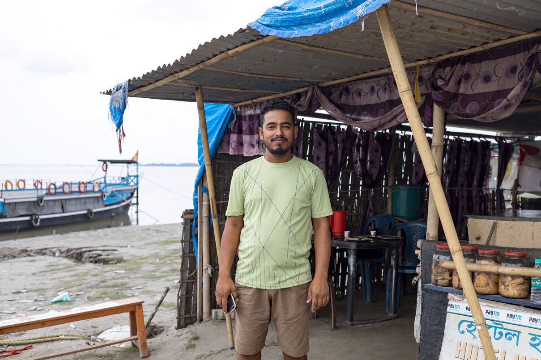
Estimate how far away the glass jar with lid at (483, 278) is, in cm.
276.4
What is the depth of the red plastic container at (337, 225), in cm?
547.3
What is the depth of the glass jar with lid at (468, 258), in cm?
291.2
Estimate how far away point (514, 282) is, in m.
2.666
